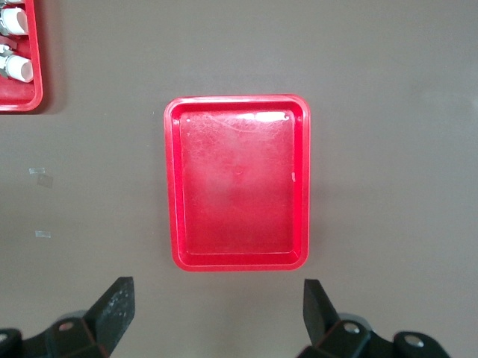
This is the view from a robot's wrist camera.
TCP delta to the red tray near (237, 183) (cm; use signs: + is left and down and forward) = (-1, -1, 41)
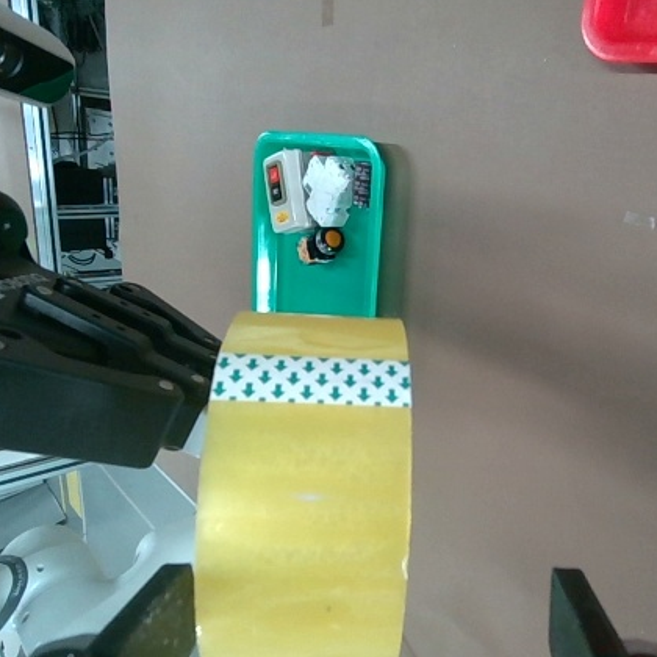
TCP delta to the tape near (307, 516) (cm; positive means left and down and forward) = (2, -2, -1)
